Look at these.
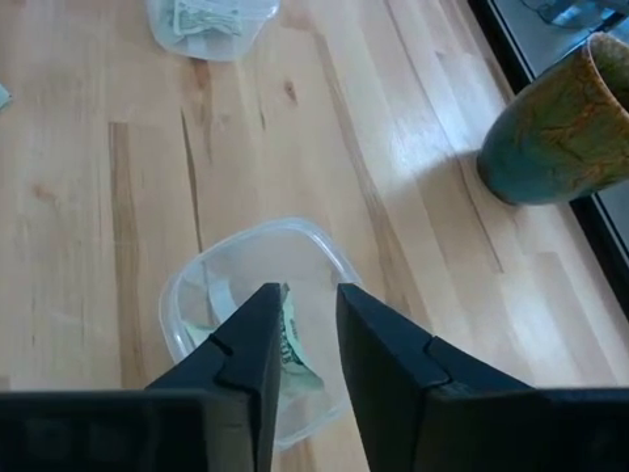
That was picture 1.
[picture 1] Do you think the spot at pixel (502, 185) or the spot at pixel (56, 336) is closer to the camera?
The spot at pixel (56, 336).
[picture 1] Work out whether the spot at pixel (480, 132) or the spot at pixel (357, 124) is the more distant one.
The spot at pixel (480, 132).
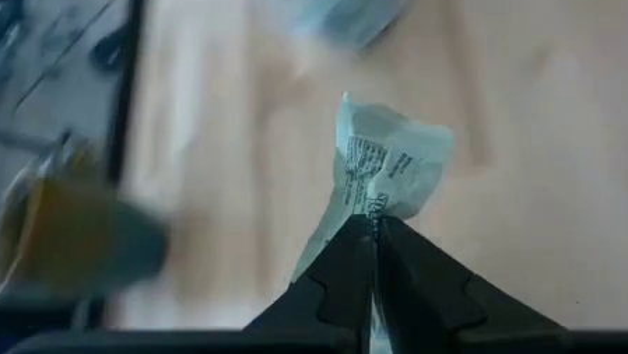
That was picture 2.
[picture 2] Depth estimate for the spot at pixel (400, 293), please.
8.2 cm.
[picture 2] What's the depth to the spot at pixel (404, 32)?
27.0 cm.
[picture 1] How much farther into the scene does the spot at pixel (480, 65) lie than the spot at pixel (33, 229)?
26.8 cm.
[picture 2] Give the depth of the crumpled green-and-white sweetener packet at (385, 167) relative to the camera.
11.2 cm.
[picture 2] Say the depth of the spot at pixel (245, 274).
31.7 cm.
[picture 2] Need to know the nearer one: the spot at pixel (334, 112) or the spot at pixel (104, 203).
The spot at pixel (334, 112).
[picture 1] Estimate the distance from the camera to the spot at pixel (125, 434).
3.5 cm.
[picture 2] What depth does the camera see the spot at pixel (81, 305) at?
44.8 cm.
